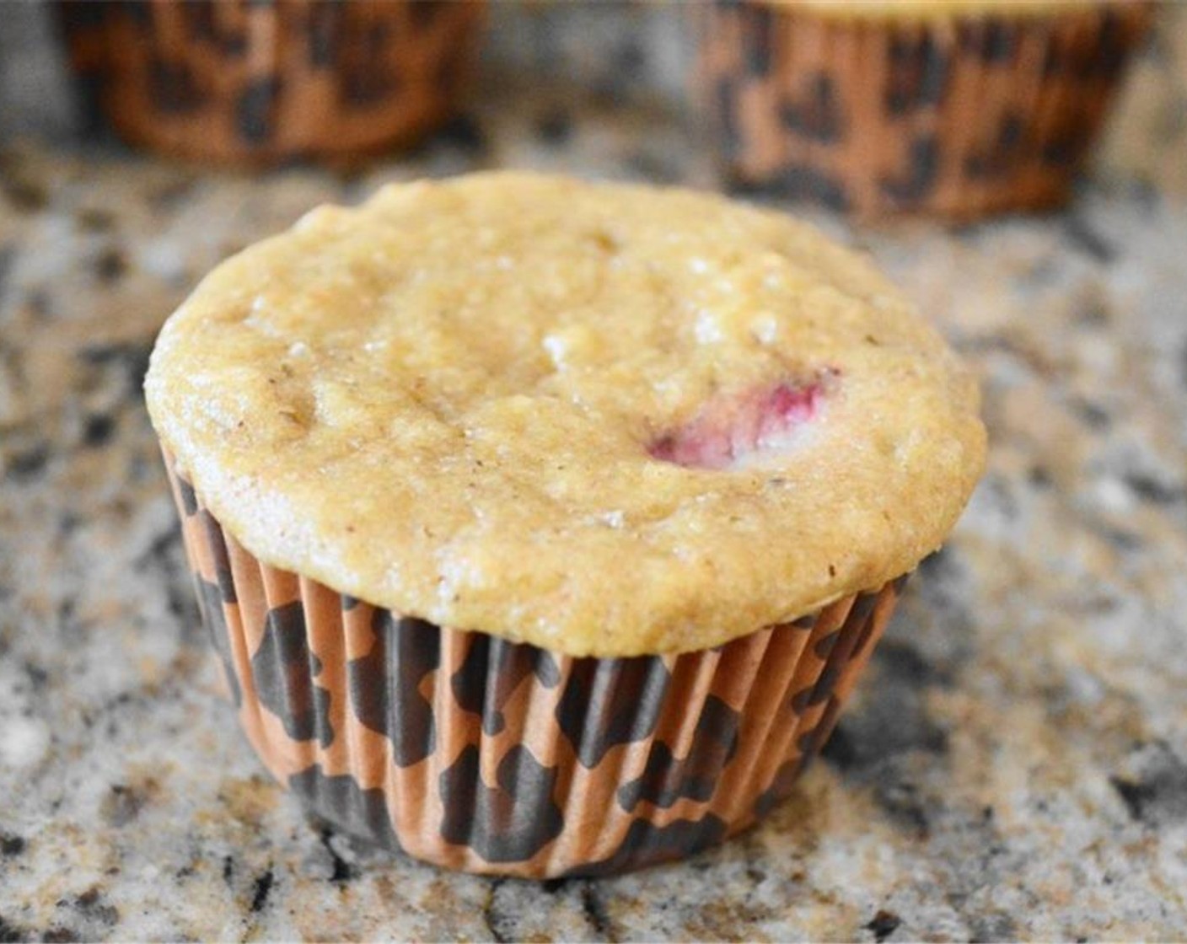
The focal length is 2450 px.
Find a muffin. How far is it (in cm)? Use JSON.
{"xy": [550, 505], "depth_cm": 20.2}
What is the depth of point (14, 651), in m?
0.242
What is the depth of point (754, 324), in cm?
22.5
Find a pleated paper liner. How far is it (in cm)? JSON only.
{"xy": [517, 723], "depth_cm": 20.6}
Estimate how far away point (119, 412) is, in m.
0.274
